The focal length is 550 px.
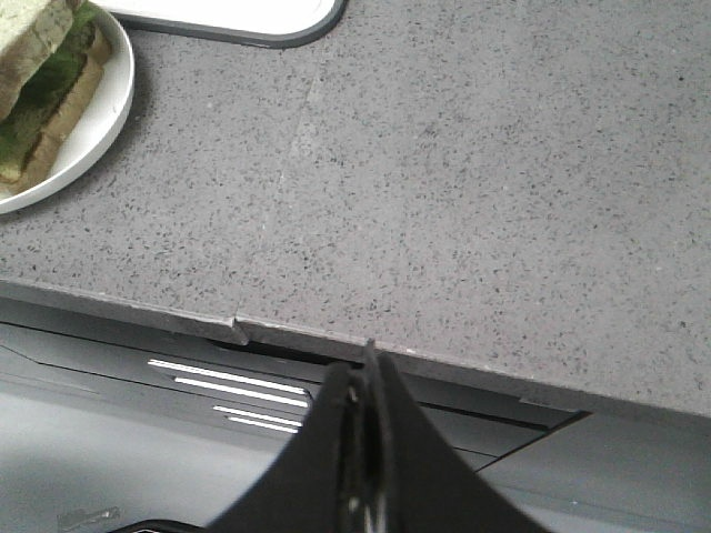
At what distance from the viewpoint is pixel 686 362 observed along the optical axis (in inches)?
10.86

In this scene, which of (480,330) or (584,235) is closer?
(480,330)

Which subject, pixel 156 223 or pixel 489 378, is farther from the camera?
pixel 156 223

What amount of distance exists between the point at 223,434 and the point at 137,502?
20.5 centimetres

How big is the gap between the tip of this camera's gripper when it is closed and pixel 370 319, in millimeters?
176

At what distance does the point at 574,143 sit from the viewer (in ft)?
1.11

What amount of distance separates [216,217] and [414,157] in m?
0.13

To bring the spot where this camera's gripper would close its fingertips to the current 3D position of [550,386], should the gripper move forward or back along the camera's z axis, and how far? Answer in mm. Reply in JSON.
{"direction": "forward", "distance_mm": 160}

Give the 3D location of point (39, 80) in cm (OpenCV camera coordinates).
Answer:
(-18.7, -10.4, 33.1)

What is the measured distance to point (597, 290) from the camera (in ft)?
0.97

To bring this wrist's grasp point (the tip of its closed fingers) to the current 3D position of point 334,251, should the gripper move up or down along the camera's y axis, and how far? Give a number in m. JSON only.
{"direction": "up", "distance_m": 0.033}

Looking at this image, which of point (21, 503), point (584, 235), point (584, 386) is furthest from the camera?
point (21, 503)

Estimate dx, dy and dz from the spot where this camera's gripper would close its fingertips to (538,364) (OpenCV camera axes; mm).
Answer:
(91, 24, 161)

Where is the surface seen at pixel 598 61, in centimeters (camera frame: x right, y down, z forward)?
(16.3, -12.7, 36.5)

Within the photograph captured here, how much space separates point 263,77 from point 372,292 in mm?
173

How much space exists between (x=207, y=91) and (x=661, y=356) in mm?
312

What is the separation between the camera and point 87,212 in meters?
0.33

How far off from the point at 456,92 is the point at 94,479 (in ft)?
3.64

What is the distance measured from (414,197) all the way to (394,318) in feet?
0.25

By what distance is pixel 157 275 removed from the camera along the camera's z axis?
309 mm

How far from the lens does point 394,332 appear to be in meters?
0.29

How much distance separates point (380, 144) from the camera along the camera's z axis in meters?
0.34

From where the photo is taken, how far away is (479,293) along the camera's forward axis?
296 millimetres

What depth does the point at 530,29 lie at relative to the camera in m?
0.38

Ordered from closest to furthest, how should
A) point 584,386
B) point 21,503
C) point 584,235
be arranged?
1. point 584,386
2. point 584,235
3. point 21,503

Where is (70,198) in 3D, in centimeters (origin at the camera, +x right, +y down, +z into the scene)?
(-17.0, -3.4, 33.4)

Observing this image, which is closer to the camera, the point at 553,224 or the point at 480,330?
the point at 480,330
